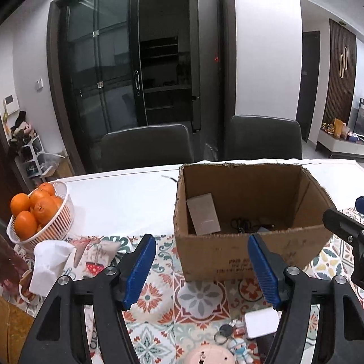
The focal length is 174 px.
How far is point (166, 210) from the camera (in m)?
0.419
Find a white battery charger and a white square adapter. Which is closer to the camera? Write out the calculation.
White battery charger: pixel (204, 216), depth ≈ 32.1 cm
White square adapter: pixel (261, 324), depth ≈ 19.3 cm
Compare the depths: 19.3 < 32.1
Closer to the camera: white square adapter
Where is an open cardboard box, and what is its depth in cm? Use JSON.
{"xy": [213, 255], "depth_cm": 20.6}
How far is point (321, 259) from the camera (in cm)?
28.8
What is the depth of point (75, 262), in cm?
22.7
